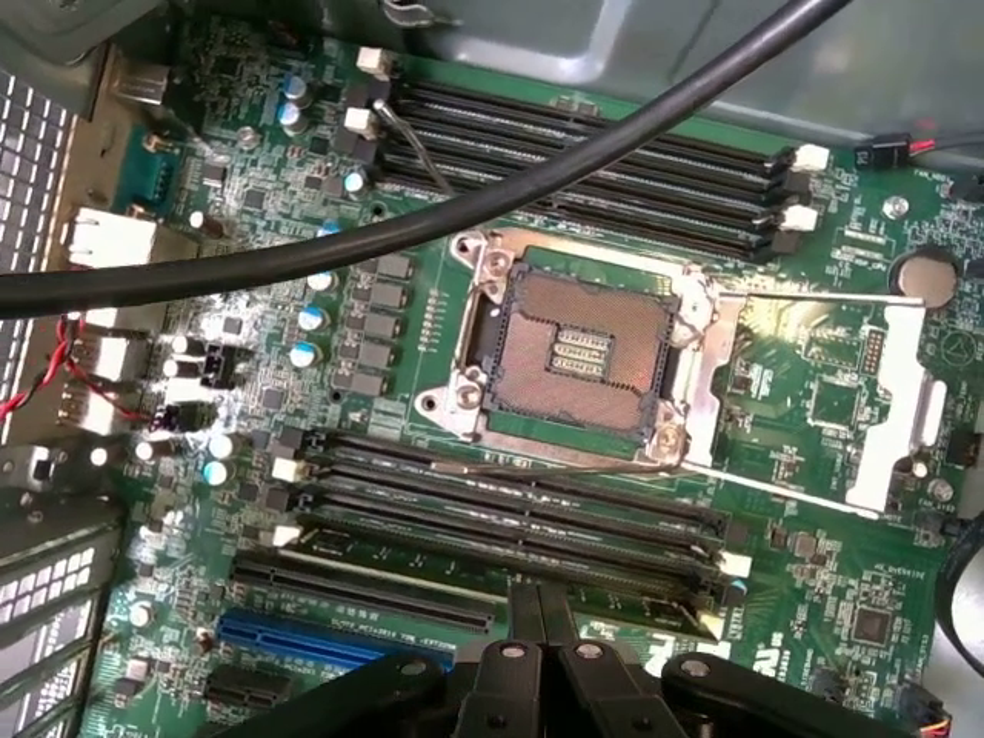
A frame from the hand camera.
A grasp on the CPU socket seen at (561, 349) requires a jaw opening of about 8.6 centimeters.
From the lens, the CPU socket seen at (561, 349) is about 21.1 centimeters away.
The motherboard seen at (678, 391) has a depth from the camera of 20.6 centimeters.
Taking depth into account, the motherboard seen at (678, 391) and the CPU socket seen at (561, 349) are 4.2 centimeters apart.
